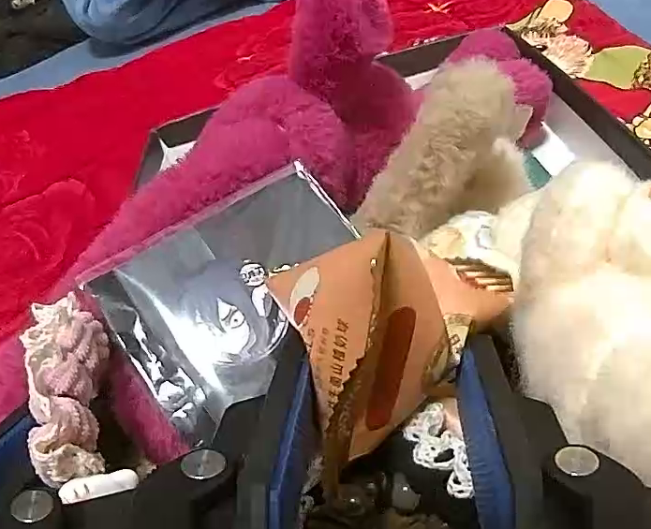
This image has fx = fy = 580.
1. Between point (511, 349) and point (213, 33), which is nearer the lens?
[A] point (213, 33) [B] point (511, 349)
B
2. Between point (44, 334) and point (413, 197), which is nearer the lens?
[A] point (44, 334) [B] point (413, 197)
A
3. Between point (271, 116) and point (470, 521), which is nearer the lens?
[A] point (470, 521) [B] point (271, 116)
A
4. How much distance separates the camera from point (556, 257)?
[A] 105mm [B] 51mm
A
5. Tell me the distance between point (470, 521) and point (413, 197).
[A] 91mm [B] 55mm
A
